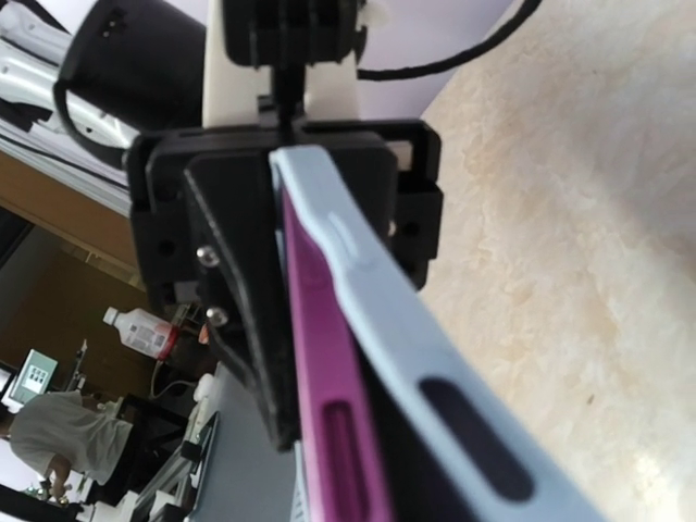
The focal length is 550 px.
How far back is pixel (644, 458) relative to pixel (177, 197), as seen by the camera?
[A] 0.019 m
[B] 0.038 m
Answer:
[B]
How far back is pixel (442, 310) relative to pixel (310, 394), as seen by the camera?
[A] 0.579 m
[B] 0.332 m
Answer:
[B]
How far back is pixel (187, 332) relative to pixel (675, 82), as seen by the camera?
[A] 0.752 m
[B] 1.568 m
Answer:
[A]
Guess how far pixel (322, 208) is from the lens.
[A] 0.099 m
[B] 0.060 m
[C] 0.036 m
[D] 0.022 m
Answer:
[A]
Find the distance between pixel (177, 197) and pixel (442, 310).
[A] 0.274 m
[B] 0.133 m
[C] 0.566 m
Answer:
[A]
